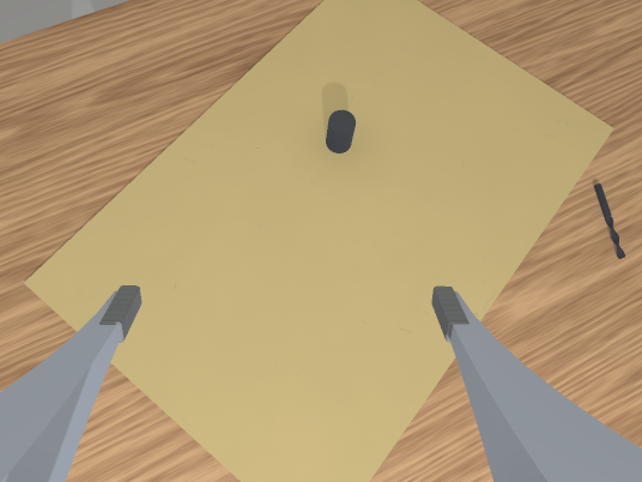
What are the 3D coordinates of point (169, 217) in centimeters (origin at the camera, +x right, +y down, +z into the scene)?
(-11.3, -1.8, 40.9)

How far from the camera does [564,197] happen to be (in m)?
0.435

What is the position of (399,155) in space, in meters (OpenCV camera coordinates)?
(0.063, -0.069, 0.438)

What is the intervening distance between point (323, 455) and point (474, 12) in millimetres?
396

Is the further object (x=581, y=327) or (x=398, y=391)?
(x=581, y=327)

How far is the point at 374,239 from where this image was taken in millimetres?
413

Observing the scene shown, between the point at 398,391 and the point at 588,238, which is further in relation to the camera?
the point at 588,238

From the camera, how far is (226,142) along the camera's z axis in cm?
43.3

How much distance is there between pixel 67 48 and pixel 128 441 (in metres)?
0.319

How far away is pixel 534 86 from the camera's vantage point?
468 millimetres

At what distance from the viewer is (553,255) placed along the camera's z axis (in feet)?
1.379

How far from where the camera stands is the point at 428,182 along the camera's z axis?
0.432 metres

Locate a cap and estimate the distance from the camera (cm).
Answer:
(340, 131), 40.7 cm

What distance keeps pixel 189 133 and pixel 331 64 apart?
134 millimetres

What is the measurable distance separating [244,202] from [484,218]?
0.184 meters

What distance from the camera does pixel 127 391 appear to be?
37.0 centimetres

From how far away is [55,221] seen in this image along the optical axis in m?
0.406
